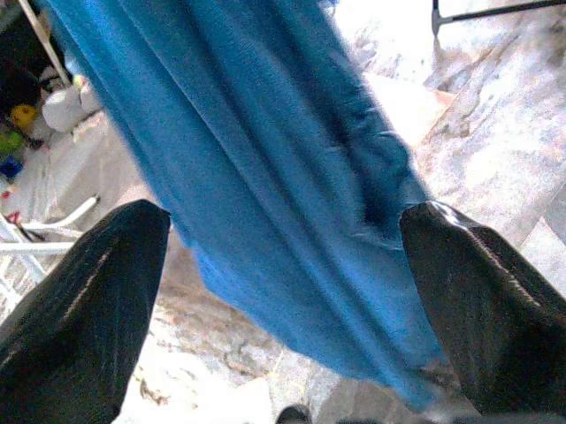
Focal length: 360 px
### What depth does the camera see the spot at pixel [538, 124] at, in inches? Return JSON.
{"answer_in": 31.5}

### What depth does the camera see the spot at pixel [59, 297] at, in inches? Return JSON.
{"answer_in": 2.4}

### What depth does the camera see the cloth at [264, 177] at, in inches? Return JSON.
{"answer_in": 5.4}

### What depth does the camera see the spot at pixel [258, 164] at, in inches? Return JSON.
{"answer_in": 5.3}

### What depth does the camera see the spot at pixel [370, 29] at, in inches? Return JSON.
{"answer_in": 47.6}

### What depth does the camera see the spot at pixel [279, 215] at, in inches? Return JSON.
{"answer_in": 5.7}

